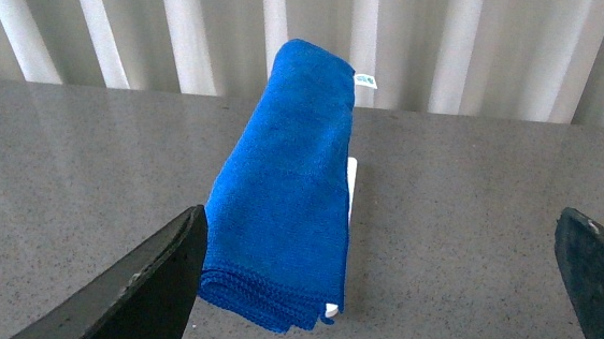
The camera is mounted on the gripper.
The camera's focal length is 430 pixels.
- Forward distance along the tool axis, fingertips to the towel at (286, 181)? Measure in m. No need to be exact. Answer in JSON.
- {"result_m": 0.18}
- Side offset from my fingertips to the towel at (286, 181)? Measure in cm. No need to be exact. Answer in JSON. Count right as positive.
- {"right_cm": -5}
